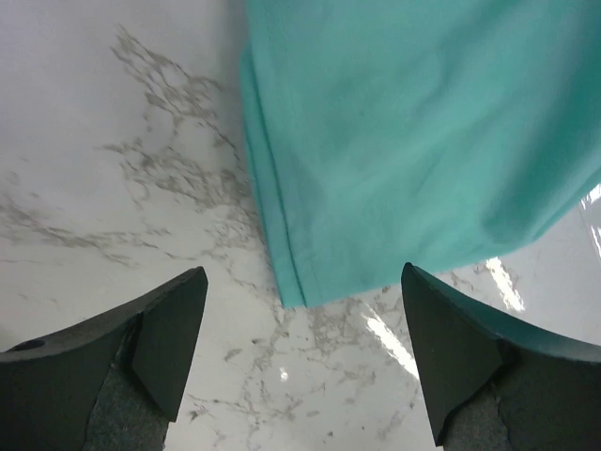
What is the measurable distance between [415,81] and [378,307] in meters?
0.145

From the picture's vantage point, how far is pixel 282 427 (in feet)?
0.957

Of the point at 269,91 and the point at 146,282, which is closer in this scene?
the point at 269,91

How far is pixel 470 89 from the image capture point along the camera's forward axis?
0.578 feet

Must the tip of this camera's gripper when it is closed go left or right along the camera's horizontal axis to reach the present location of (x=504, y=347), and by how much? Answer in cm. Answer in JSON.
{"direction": "right", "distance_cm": 4.1}

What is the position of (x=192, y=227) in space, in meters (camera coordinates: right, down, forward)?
(-0.062, 0.001, 0.203)

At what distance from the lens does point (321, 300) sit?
221 mm

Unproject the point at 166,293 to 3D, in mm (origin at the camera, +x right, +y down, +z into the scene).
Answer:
(-41, 20, 109)

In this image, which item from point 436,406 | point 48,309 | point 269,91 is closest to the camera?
point 436,406

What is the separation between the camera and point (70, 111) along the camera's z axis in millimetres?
168

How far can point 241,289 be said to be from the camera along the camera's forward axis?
22.6cm

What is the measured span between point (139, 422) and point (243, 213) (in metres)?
0.127

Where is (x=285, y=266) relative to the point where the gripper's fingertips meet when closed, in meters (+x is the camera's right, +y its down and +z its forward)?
(-0.010, 0.004, 0.061)

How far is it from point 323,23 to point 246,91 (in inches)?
1.65

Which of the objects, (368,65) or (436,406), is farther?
(368,65)

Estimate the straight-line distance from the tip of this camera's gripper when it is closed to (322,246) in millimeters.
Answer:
62

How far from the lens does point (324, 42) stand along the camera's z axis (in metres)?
0.153

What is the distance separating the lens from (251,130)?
0.163 m

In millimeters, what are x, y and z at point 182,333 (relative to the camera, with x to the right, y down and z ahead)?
(-40, 35, 120)

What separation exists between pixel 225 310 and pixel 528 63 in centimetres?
21.3

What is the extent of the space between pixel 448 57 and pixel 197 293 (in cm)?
15.0

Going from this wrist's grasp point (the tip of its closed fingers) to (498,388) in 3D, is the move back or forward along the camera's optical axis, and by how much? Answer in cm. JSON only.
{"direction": "back", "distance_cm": 7.5}

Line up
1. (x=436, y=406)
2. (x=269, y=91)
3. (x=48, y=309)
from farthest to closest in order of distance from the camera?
(x=48, y=309)
(x=269, y=91)
(x=436, y=406)

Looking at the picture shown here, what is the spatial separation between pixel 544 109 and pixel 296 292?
166 millimetres

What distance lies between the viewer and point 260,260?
8.60 inches

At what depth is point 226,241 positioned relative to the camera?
8.24 inches
